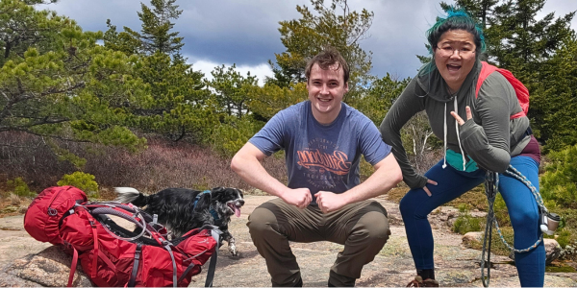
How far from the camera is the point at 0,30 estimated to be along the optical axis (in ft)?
32.3

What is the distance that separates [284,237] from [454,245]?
110 inches

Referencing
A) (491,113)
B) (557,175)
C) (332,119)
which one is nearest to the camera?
(491,113)

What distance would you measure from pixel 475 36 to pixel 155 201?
355 centimetres

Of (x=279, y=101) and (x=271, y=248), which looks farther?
(x=279, y=101)

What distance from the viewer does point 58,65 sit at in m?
7.33

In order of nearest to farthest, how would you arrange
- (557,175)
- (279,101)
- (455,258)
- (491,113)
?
(491,113) < (455,258) < (557,175) < (279,101)

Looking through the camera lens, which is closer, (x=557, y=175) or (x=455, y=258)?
(x=455, y=258)

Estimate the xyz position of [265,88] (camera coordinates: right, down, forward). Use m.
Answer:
(-1.03, -2.52, 19.14)

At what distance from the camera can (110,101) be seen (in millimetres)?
8797

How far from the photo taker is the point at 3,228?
18.5ft

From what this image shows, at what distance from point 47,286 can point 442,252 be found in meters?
3.30

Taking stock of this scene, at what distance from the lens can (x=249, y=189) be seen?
11125 mm

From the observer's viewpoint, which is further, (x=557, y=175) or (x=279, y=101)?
(x=279, y=101)

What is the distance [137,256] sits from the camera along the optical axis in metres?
2.47

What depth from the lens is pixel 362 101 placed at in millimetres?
18297

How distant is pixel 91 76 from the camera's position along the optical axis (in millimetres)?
8008

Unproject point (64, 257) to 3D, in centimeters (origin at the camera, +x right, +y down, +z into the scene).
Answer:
(-141, 72, 266)

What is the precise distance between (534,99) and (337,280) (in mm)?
22362

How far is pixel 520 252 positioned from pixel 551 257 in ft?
6.31

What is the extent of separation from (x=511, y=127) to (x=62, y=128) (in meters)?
9.64

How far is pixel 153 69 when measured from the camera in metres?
16.8

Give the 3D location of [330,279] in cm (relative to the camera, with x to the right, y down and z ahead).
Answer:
(26, 85, 263)
